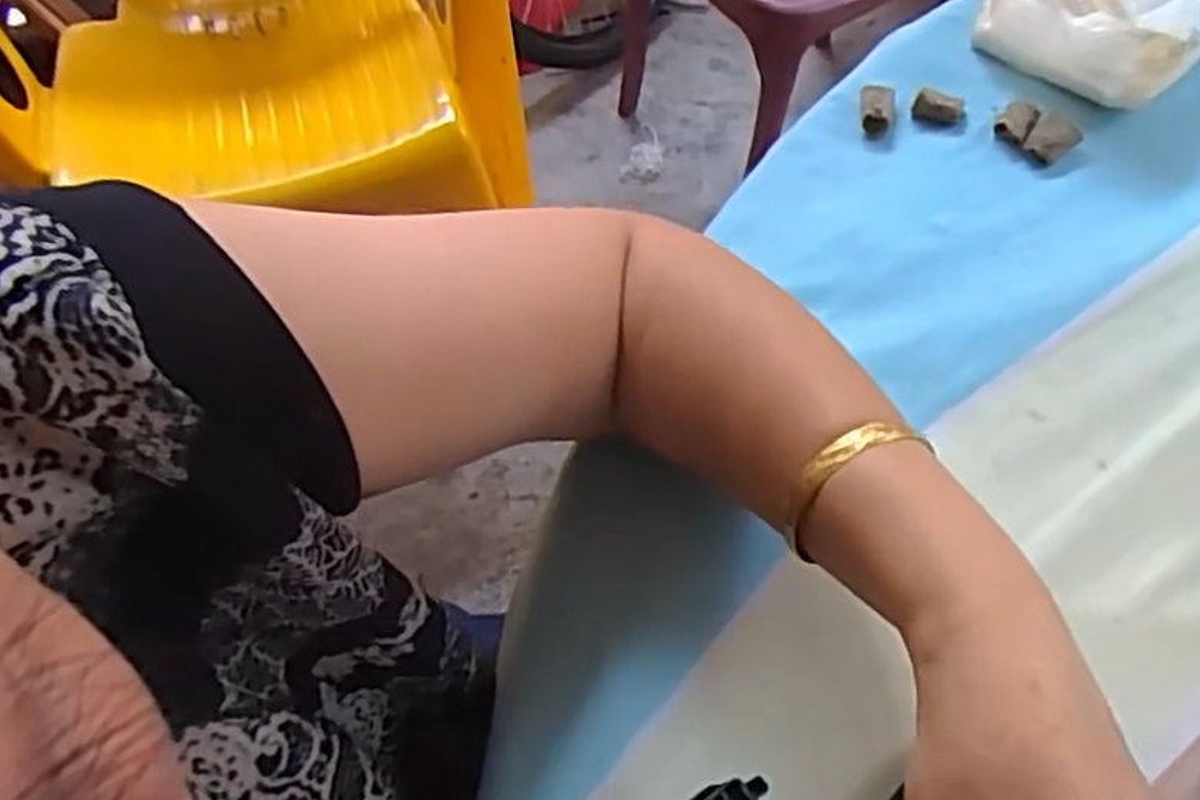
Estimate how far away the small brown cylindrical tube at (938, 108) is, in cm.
48.2
